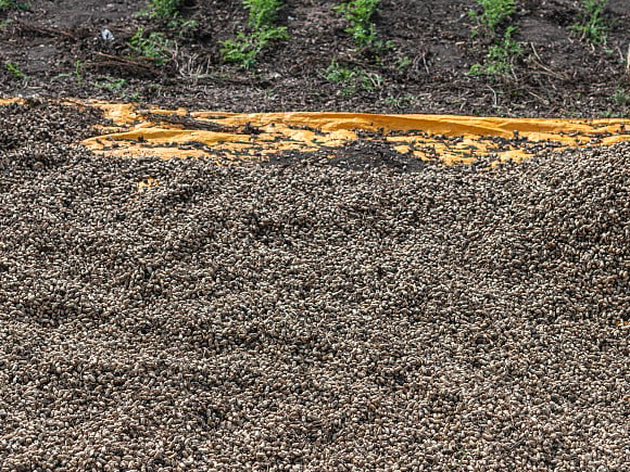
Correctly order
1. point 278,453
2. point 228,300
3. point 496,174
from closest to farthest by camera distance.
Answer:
point 278,453 → point 228,300 → point 496,174

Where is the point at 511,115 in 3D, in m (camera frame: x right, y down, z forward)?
(1.24, -0.76, 5.29)

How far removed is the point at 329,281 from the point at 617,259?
1.35 metres

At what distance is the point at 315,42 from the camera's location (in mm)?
6067

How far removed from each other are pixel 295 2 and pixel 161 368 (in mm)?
3871

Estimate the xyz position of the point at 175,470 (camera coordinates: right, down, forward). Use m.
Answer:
(-0.50, 0.85, 3.09)

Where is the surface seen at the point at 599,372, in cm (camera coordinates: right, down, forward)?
(119, 58, 353)

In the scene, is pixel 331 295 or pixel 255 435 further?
pixel 331 295

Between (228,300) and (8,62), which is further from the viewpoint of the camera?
(8,62)

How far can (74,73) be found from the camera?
18.8 ft

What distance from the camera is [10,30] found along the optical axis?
20.5 feet

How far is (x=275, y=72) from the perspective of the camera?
19.1ft

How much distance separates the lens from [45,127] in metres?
5.01

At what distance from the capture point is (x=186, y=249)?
4.08 m

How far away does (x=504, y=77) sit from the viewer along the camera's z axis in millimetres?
5684

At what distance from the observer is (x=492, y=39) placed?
6074mm

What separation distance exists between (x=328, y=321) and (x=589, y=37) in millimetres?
3642

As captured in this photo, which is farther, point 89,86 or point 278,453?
point 89,86

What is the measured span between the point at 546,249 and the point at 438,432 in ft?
3.99

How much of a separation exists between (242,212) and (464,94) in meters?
2.03

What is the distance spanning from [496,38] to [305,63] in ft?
4.68

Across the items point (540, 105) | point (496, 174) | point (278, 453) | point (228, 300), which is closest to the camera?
point (278, 453)

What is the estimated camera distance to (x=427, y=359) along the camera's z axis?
353 centimetres
